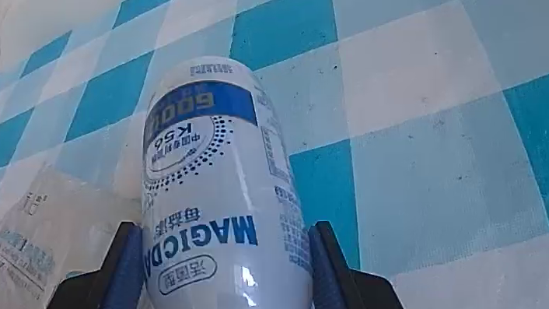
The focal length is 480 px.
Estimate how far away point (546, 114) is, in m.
0.129
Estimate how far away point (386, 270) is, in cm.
12.8
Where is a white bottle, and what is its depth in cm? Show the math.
Position in the image: (221, 209)
Opposite edges: (144, 233), (303, 221)
Size in pixels = sqrt((303 - 144)^2 + (233 - 221)^2) = 159 px
Real size ≈ 3.7 cm
Depth = focal length * real size / size in pixels = 480 * 3.7 / 159 = 11.2 cm
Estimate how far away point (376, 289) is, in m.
0.087
